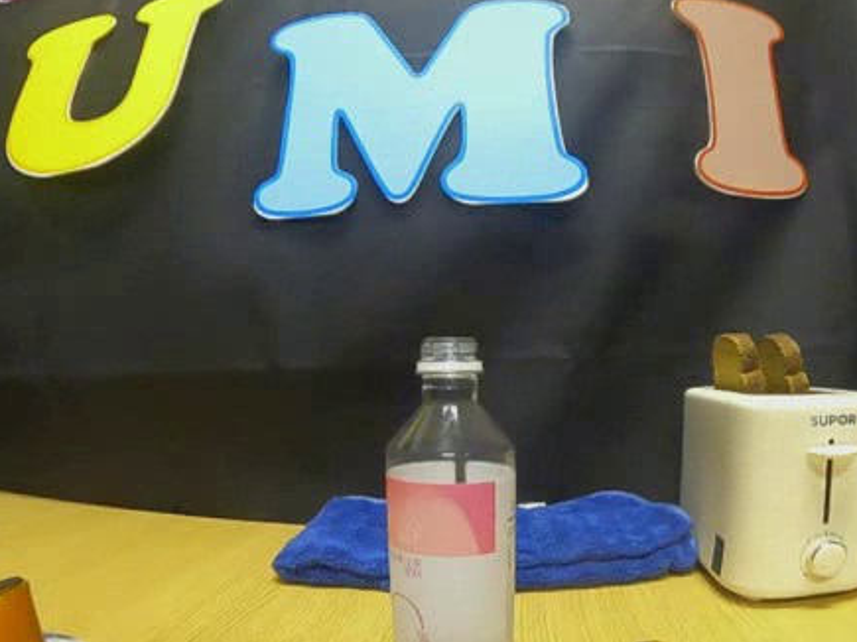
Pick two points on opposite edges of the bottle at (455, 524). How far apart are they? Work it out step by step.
Actual size ≈ 5.2 cm
Opposite edges: (389, 524), (513, 524)
Apparent size = 513 - 389 = 124 px
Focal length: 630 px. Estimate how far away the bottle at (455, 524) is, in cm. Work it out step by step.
Depth = focal length * actual size / apparent size = 630 * 5.2 / 124 = 26.4 cm
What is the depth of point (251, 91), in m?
0.658
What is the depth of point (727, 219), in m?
0.615
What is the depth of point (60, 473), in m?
0.692
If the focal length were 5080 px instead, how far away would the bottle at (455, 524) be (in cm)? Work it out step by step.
Depth = focal length * actual size / apparent size = 5080 * 5.2 / 124 = 213.0 cm
